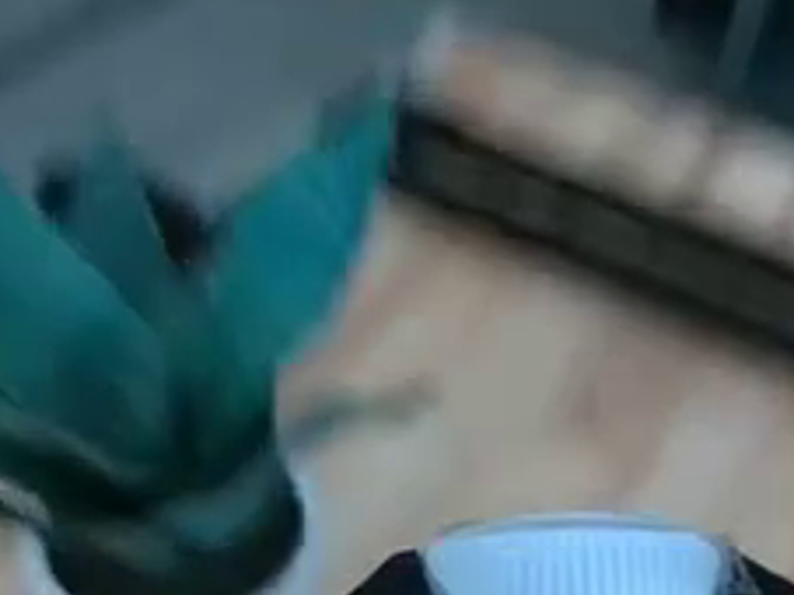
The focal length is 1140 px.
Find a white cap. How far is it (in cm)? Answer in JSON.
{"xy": [550, 565], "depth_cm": 9.8}
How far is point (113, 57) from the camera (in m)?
2.351
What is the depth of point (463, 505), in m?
0.488
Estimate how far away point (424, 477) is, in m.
0.497
